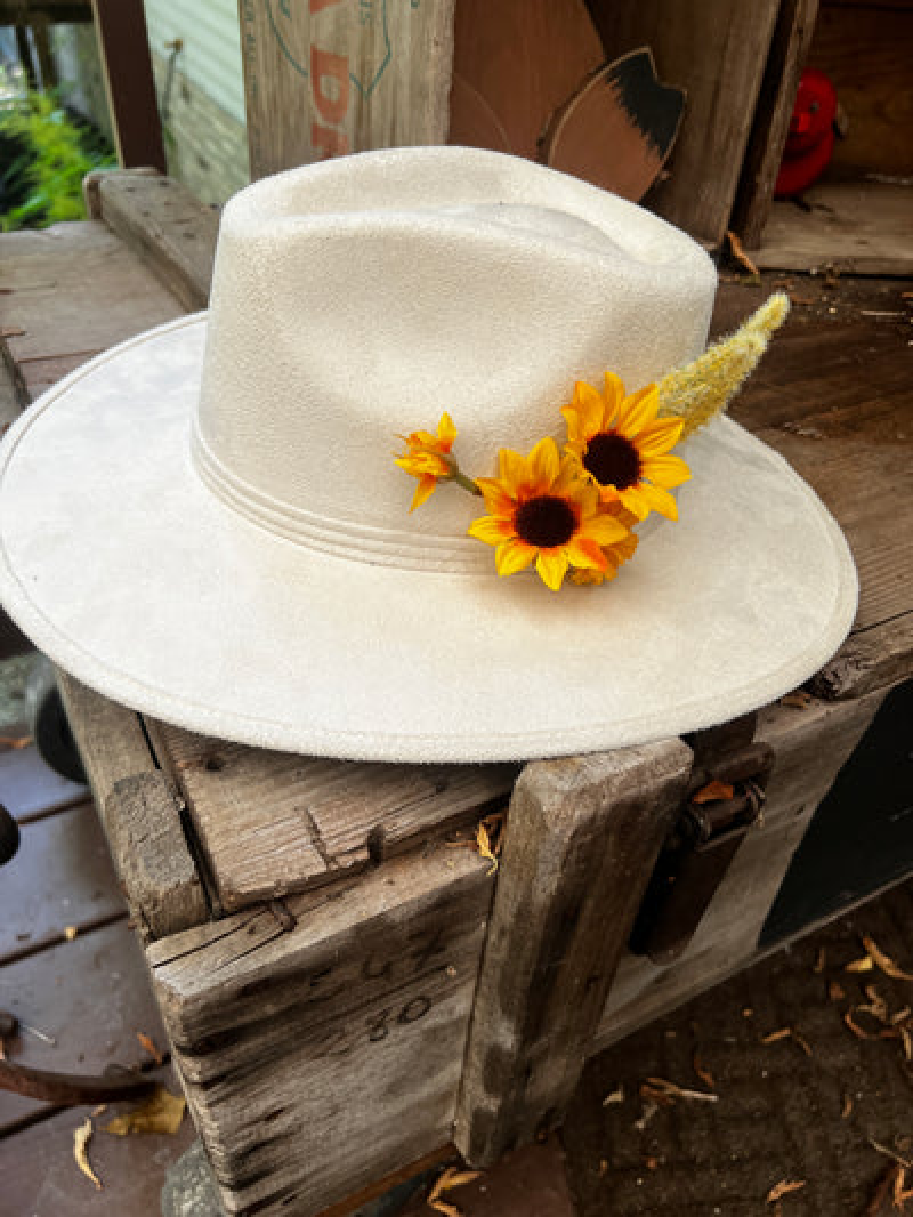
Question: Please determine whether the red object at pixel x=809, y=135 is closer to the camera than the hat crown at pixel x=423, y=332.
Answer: nope

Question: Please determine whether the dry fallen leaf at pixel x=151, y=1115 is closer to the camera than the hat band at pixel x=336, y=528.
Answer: nope

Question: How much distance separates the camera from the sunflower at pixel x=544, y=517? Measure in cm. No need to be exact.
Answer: 43 cm

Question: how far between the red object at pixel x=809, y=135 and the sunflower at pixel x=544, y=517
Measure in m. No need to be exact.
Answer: 0.66 m

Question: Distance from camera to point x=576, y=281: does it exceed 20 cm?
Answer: yep

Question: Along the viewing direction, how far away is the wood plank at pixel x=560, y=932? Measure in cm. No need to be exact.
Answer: 45 cm

